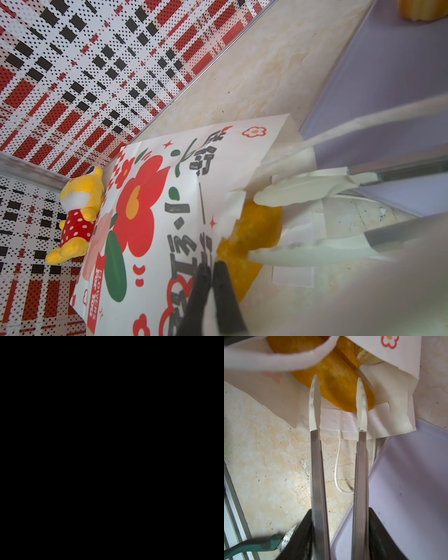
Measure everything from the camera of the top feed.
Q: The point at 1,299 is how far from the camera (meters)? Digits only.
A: 0.311
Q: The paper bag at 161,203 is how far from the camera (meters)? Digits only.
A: 0.140
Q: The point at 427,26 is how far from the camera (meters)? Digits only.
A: 0.271
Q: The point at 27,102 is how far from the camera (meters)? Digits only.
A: 0.397
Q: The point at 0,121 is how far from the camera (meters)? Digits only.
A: 0.389
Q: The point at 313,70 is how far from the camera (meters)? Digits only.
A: 0.332
